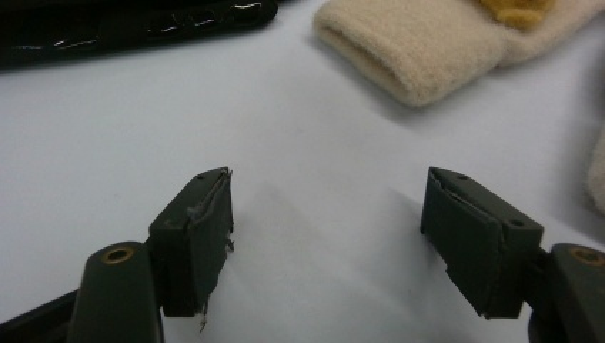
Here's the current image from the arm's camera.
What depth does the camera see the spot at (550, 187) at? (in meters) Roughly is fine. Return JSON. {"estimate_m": 0.11}
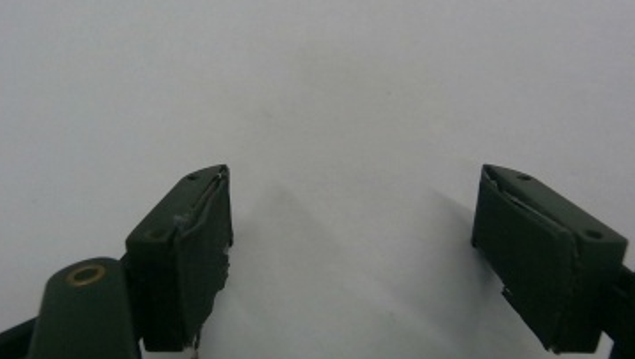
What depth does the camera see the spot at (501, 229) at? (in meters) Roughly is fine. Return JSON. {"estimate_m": 0.08}
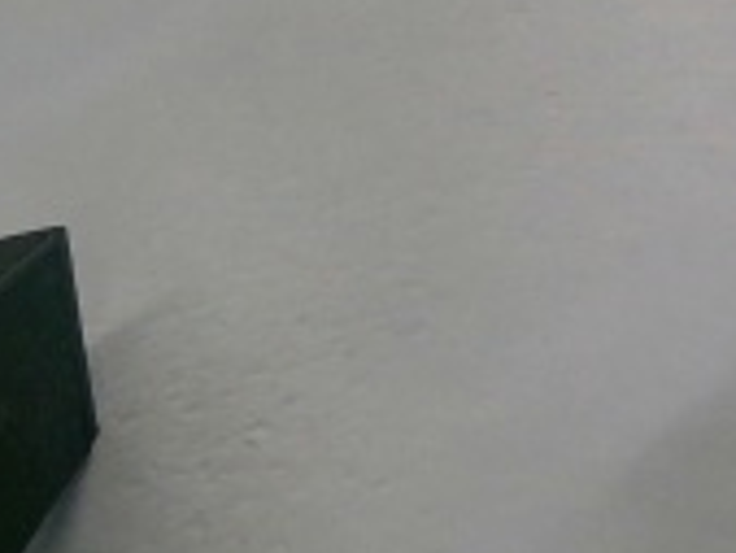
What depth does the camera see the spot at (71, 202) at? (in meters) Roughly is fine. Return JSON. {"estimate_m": 0.11}
